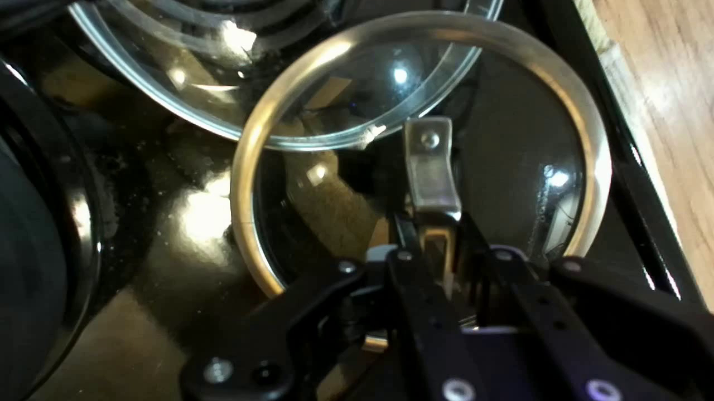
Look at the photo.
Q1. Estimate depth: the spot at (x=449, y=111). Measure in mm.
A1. 198 mm or so.

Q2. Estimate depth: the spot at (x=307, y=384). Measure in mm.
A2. 94 mm or so.

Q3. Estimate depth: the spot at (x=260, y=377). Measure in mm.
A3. 84 mm or so.

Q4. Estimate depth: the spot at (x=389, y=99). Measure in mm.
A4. 192 mm or so.

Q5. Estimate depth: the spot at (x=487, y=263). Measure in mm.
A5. 132 mm or so.

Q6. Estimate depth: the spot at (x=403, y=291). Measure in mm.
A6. 101 mm or so.

